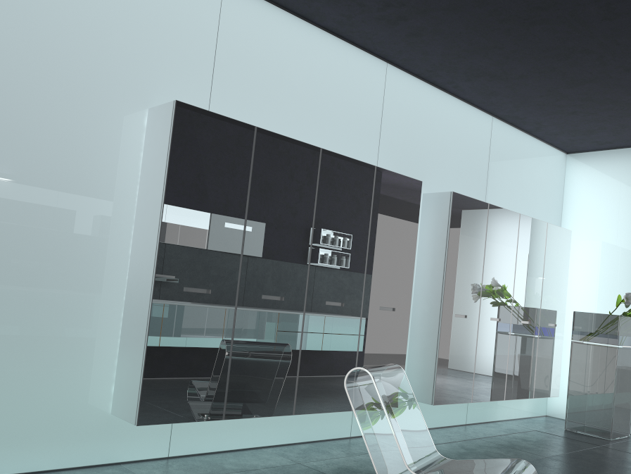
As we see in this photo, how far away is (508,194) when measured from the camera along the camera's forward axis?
26.2 feet

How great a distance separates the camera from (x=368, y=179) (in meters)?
5.64

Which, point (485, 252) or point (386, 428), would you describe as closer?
point (386, 428)

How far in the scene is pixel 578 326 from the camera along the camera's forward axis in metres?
7.74

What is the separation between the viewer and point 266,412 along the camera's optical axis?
15.9 ft

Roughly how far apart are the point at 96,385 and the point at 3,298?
2.88ft

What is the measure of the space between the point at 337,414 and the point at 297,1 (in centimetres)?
374

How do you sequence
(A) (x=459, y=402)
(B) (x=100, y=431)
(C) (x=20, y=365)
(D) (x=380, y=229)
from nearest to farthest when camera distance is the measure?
(C) (x=20, y=365) → (B) (x=100, y=431) → (D) (x=380, y=229) → (A) (x=459, y=402)

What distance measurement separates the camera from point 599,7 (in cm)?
487

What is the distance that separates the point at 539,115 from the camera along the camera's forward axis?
24.7 feet

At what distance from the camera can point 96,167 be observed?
437 centimetres

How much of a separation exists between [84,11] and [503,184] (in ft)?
17.7

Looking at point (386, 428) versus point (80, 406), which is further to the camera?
point (386, 428)

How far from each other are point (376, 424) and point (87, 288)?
89.0 inches

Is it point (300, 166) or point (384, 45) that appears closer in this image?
point (300, 166)

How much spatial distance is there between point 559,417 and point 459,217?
3.83m

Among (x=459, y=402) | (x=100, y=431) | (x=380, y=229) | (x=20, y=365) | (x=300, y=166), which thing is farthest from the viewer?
(x=459, y=402)

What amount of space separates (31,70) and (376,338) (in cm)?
351

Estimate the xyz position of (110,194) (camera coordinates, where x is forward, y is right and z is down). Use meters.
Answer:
(4.43, -1.44, -0.30)

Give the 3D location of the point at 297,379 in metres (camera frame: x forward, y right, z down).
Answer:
(5.06, -0.14, 1.17)

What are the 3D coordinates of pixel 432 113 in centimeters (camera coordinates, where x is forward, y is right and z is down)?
(691, 129, -136)

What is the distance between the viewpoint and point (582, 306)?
8538 millimetres

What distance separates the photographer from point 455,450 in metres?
5.95
